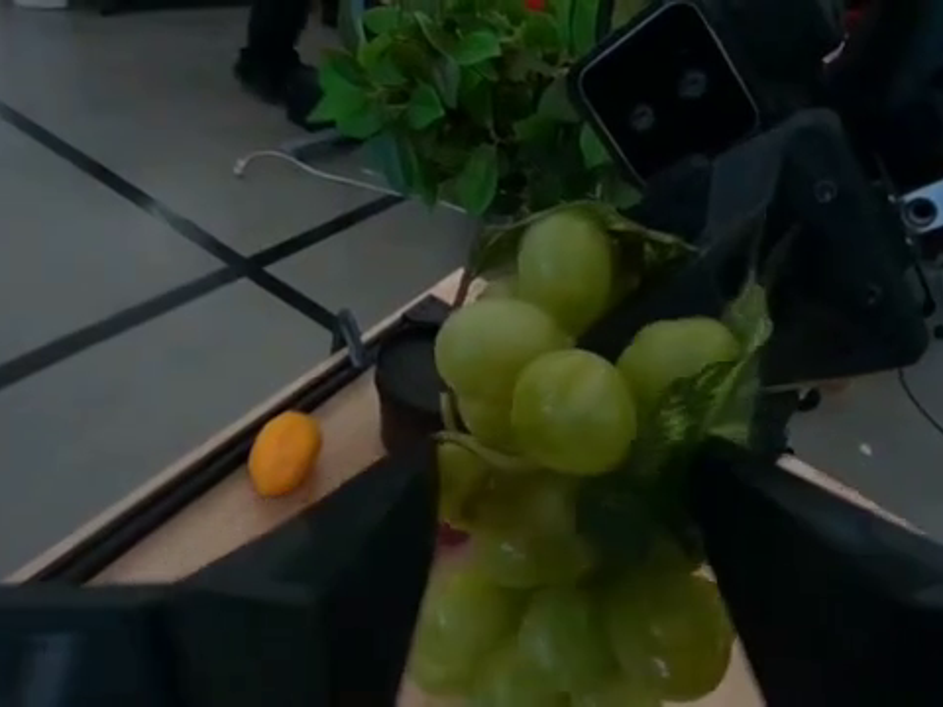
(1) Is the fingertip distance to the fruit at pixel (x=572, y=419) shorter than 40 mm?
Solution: yes
